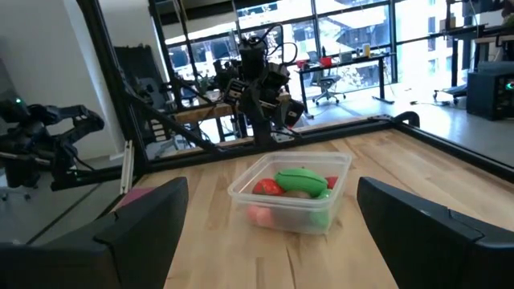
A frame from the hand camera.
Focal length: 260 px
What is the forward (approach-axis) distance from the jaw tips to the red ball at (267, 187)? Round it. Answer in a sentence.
For the fingertips to be even with the red ball at (267, 187), the arm must advance 29 cm.
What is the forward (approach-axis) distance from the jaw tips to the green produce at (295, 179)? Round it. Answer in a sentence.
For the fingertips to be even with the green produce at (295, 179), the arm must advance 29 cm.
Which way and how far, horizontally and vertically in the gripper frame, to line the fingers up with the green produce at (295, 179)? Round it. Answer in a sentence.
The sideways and vertical offset from the gripper's axis to the green produce at (295, 179) is 5 cm to the right and 15 cm down.
